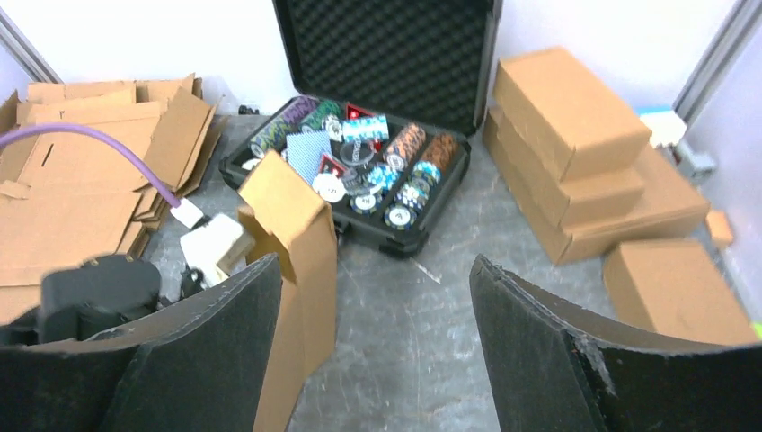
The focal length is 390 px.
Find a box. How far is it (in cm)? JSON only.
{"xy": [580, 128], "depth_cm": 41.0}
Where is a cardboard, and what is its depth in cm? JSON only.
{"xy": [673, 299], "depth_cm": 40.3}
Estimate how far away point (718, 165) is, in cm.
55.9
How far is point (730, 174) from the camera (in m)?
0.534
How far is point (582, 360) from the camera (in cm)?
6.8
